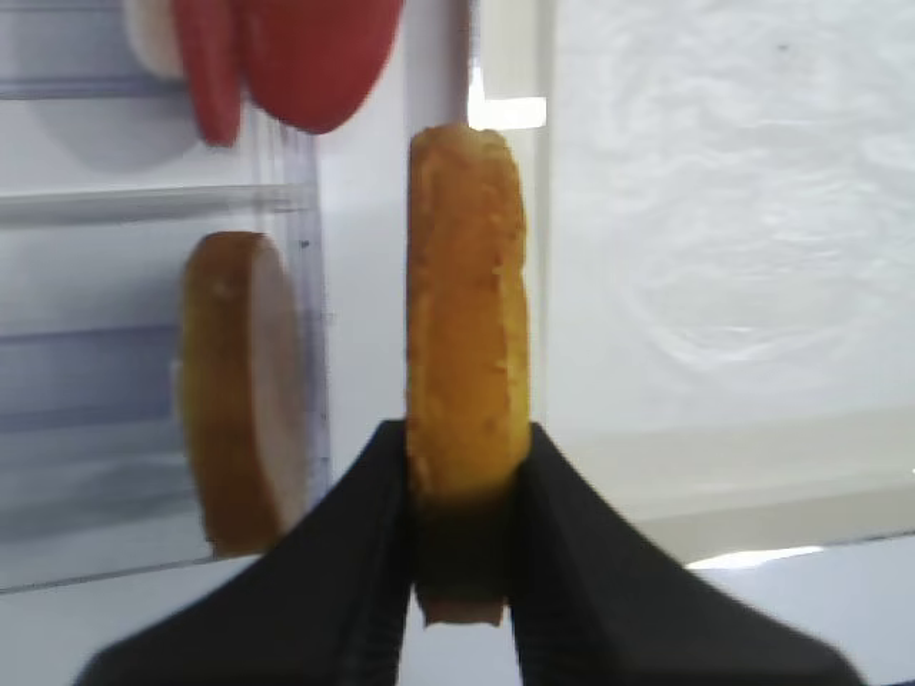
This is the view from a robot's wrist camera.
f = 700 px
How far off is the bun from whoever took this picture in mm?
99
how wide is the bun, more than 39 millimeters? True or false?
false
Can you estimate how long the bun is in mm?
80
